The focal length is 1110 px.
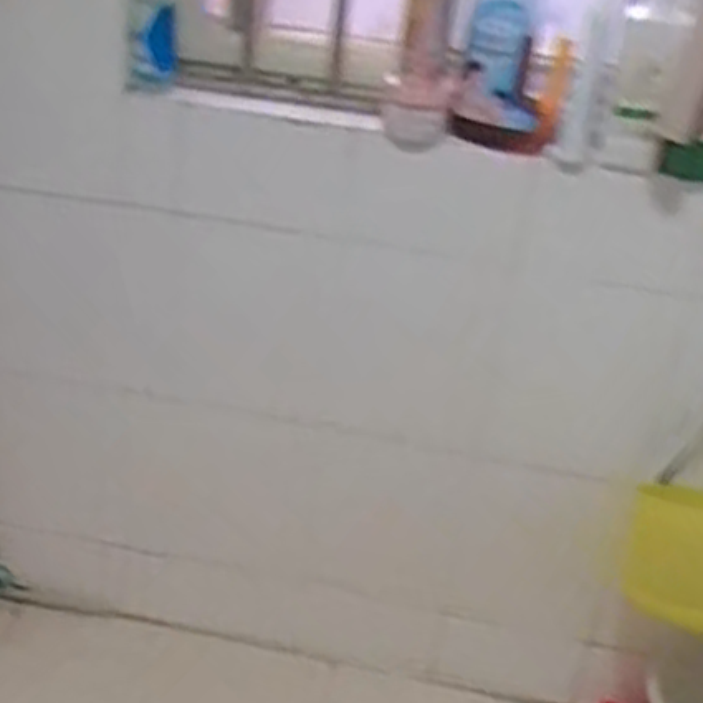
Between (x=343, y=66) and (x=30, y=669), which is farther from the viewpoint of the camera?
(x=30, y=669)

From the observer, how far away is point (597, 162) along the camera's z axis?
4.965 ft

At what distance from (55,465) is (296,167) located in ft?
2.268

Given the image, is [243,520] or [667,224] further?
[243,520]

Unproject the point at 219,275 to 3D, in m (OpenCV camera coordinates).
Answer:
(-0.205, -0.118, 1.716)

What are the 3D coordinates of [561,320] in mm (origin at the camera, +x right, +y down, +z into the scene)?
(319, -47, 1709)

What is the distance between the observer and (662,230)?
1.567 metres

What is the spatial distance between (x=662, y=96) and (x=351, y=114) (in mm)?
464

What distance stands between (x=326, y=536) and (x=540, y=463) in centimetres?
39.5

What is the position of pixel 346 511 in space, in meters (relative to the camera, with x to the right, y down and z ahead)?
(-0.009, 0.279, 1.929)

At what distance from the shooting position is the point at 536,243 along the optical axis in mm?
1631

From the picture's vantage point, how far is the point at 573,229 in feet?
5.239

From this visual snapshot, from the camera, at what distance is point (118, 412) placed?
6.000ft

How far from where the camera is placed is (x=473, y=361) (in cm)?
178.1

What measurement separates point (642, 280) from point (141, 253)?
74.5 centimetres

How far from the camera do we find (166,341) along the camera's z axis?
5.811 feet

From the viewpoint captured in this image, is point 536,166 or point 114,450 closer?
point 536,166

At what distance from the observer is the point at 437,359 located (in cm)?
178.8

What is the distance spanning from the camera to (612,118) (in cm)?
147.4

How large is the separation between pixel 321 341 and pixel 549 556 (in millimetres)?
546

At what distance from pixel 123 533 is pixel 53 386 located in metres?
0.308
